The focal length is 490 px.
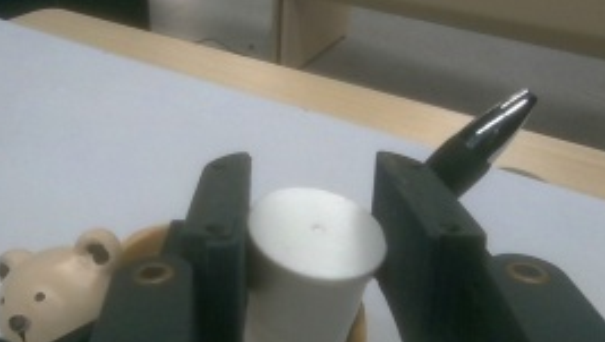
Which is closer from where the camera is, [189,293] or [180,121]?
[189,293]

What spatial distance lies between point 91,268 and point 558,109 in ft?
6.639

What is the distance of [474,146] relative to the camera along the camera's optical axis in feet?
0.351

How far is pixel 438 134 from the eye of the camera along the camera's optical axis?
1.293 feet

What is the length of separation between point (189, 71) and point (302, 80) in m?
0.105

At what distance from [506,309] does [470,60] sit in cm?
226.1

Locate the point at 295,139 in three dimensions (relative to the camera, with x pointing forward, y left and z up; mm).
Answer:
(333, 5, 22)

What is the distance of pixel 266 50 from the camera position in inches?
79.19

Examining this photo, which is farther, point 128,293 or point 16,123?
point 16,123

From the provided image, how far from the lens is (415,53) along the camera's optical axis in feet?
7.147

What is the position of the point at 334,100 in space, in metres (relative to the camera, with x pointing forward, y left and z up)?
(0.424, -0.026, 0.060)

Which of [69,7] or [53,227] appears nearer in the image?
[53,227]

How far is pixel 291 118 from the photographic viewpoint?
1.162 feet

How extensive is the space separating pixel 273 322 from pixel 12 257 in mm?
66

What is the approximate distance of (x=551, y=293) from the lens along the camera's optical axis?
6.8 centimetres

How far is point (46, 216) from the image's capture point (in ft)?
0.838

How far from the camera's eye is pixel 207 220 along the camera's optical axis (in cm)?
7.7

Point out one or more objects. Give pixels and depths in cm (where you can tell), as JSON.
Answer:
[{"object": "white cylinder", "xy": [304, 286], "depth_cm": 8.0}, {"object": "holder", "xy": [350, 340]}]
